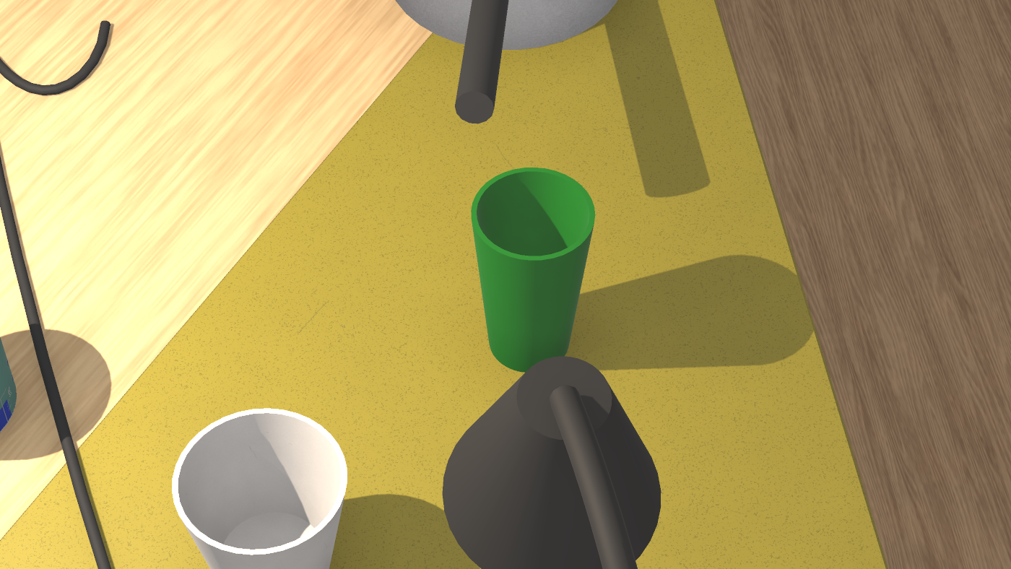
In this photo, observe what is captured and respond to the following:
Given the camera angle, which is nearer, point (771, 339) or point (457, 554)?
point (457, 554)

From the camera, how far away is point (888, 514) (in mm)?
2137

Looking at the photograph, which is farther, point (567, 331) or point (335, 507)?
point (567, 331)

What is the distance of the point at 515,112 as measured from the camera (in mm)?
1232

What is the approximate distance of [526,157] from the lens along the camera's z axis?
120.7cm

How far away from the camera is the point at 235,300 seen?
44.58 inches

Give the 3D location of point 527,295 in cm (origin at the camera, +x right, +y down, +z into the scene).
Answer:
(1.2, 0.6, 103.6)

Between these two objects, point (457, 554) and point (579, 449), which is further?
point (457, 554)

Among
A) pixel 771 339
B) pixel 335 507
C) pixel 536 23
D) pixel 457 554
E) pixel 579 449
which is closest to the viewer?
pixel 579 449

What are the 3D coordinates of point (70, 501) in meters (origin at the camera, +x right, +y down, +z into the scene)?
(-0.235, 0.117, 1.042)

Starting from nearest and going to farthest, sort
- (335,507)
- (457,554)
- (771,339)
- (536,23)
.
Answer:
(335,507), (457,554), (771,339), (536,23)

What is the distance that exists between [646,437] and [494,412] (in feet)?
0.836

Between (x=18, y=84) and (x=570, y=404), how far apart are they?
0.586 meters

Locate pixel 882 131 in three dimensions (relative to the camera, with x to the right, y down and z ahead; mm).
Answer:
(492, -200, 2512)

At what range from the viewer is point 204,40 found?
4.171 ft

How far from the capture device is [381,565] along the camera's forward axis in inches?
40.11

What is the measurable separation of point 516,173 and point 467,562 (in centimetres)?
21.1

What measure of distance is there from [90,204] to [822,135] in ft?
4.895

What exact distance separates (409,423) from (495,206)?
5.17 inches

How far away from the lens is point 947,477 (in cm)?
216.9

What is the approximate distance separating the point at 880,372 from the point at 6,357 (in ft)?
4.592

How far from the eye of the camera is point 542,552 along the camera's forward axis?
840 millimetres

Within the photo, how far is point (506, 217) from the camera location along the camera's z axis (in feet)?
3.504
